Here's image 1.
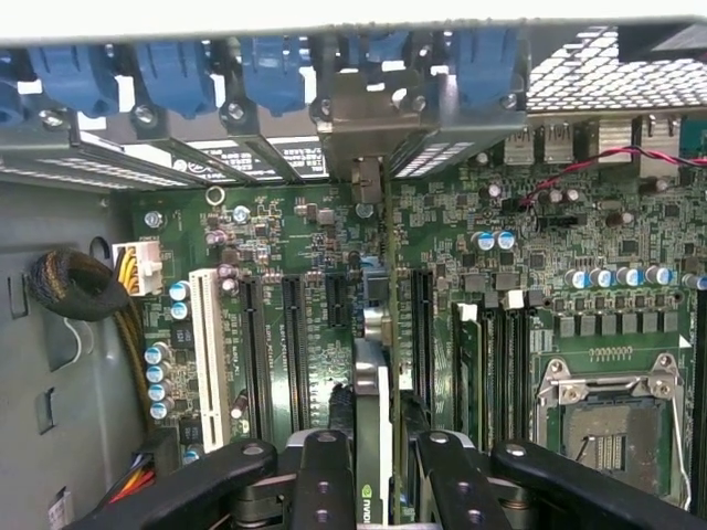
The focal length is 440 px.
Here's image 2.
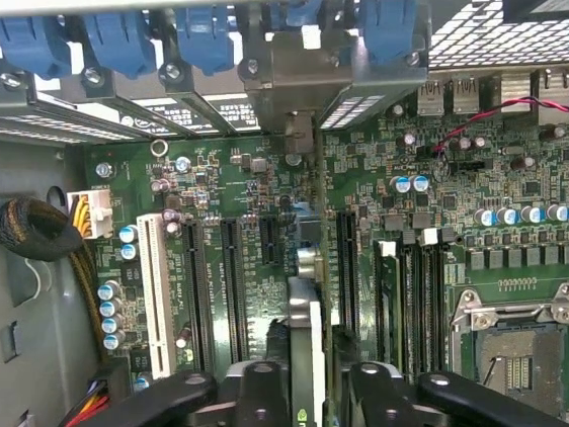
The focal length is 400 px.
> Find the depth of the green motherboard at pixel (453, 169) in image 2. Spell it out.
Twenty-one centimetres
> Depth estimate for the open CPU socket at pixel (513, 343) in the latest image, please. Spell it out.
Twenty-two centimetres
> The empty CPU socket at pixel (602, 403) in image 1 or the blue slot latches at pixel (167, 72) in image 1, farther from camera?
The empty CPU socket
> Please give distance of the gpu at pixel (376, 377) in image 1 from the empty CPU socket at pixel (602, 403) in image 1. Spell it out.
Fourteen centimetres
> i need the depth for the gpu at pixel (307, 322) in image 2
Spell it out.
Thirteen centimetres
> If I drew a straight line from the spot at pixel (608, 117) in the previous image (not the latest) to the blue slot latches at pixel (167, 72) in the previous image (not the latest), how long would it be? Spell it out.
Seventeen centimetres
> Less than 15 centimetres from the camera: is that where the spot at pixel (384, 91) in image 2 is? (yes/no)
Yes
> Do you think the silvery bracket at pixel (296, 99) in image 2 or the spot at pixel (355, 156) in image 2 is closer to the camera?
The silvery bracket at pixel (296, 99) in image 2
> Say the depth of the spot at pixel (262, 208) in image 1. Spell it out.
Twenty-one centimetres
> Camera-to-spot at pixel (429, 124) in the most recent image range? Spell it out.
Twenty-one centimetres
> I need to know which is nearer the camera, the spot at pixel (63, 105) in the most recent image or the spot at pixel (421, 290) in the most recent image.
The spot at pixel (63, 105) in the most recent image
